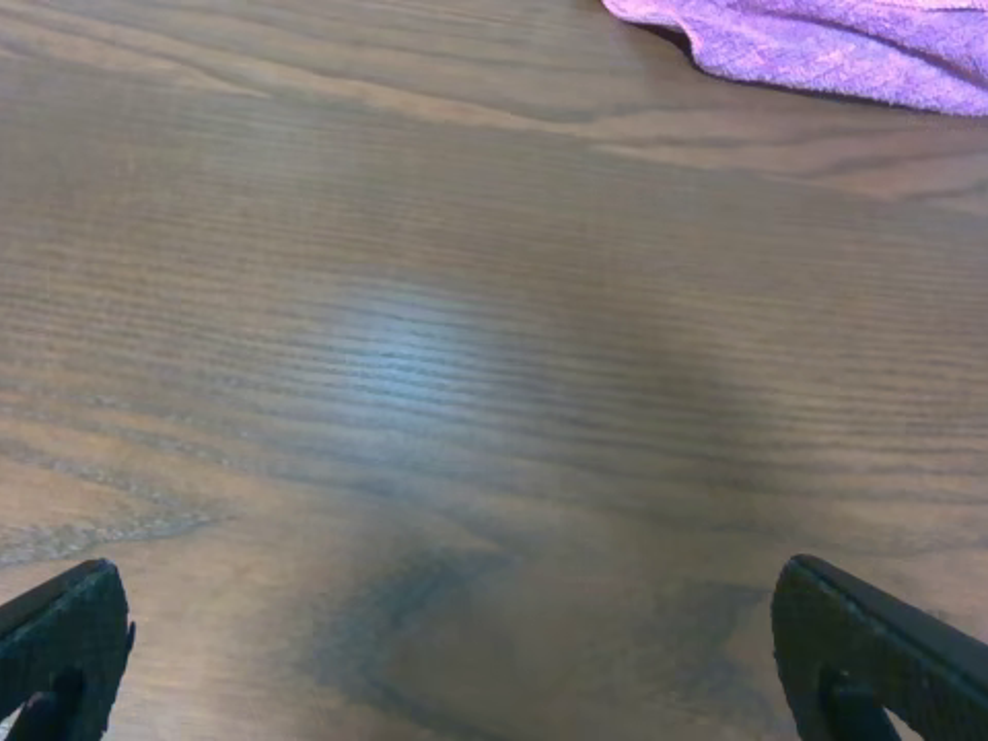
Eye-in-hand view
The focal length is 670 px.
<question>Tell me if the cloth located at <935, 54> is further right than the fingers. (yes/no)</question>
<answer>yes</answer>
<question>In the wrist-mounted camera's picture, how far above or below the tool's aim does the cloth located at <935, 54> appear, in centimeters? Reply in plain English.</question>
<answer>Shift 7.6 cm up to line up.</answer>
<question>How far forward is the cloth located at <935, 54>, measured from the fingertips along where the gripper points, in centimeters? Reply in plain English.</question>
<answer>About 28.4 cm.</answer>
